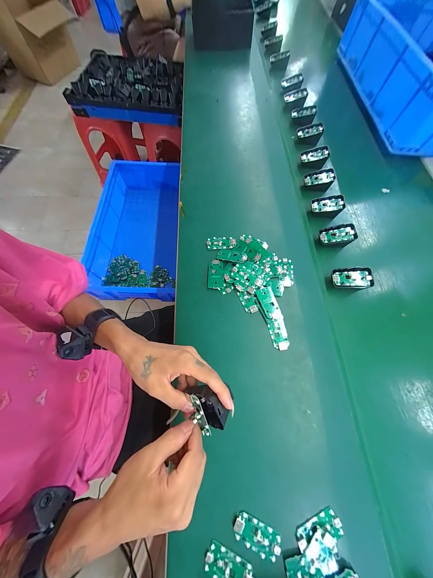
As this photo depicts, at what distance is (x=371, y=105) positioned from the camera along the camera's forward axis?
61.3cm

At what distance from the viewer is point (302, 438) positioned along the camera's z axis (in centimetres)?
29.5

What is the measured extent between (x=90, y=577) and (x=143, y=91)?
2118 mm

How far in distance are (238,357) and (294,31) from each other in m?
2.04

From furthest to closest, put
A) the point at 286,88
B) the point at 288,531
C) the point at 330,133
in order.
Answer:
the point at 330,133, the point at 286,88, the point at 288,531

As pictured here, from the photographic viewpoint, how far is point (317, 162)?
1.678 feet

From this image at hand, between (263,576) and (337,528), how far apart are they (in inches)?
4.54

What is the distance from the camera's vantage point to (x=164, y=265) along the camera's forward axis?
3.192 ft

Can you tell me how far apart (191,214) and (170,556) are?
58.2 centimetres

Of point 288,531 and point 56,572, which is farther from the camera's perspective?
point 288,531

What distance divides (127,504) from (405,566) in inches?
15.39

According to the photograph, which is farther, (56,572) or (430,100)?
(430,100)

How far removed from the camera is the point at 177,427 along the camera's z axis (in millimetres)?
227

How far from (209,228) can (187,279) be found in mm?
133

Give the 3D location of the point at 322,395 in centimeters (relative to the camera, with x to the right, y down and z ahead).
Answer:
(18.1, 18.1, 31.7)

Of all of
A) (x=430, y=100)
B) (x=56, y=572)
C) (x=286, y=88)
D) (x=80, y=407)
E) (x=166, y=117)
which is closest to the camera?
(x=56, y=572)

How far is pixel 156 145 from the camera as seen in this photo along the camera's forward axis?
1.45m

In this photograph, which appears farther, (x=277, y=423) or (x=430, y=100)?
(x=430, y=100)

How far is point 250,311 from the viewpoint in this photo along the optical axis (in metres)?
0.37

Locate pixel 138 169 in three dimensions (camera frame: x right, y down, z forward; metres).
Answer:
(-0.377, -0.582, 0.906)

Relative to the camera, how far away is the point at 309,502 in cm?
26.7

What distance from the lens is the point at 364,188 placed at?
66.6 cm

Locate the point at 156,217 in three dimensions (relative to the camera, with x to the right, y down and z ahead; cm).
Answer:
(-32.8, -38.7, 101.4)
